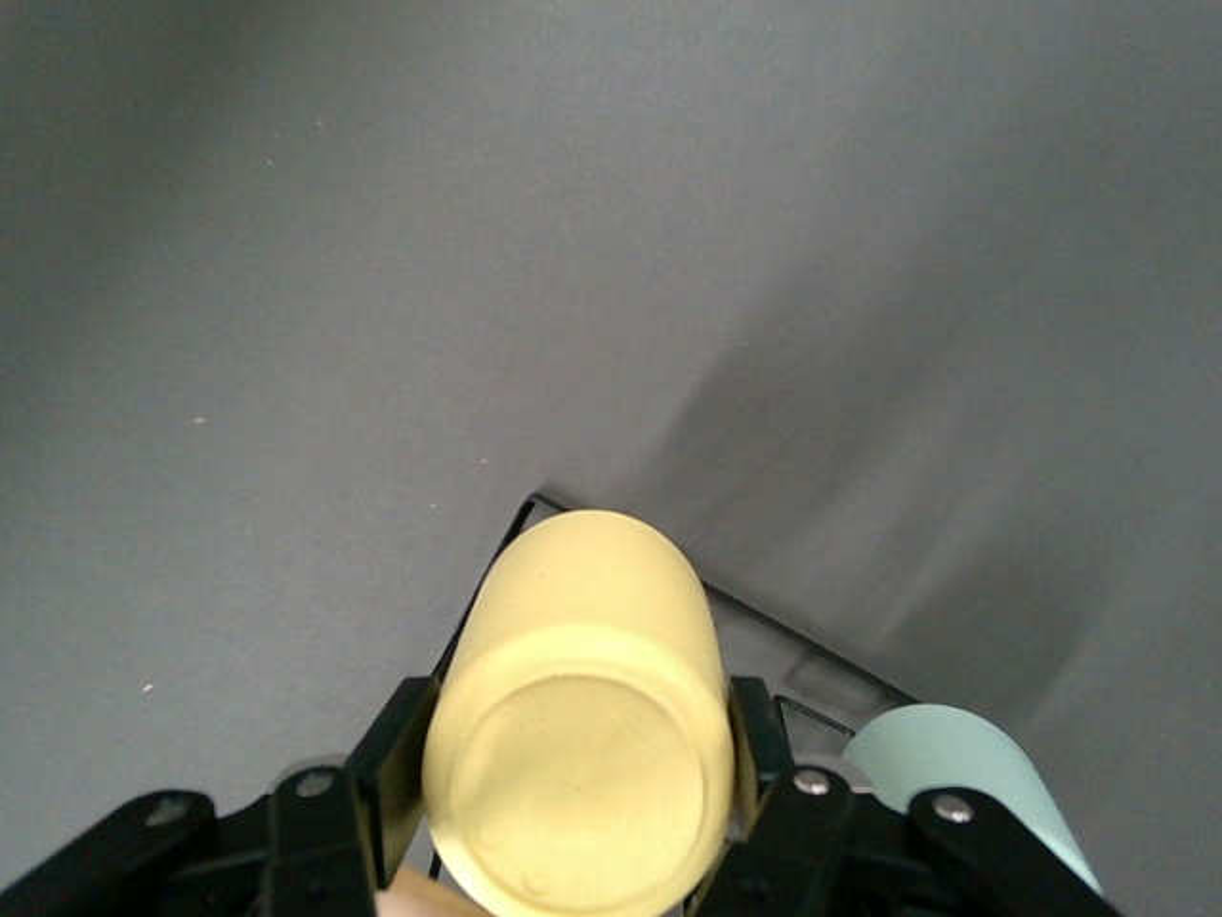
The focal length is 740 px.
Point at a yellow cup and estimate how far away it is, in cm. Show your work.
Pixel: (581, 746)
Endpoints: (434, 713), (726, 713)
Size in pixels = 726 − 434 = 292 px
Real size ≈ 5.4 cm
Distance = focal length × real size / size in pixels = 740 × 5.4 / 292 = 13.7 cm
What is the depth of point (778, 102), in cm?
31.5
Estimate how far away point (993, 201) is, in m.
0.320
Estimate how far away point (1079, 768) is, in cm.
35.0
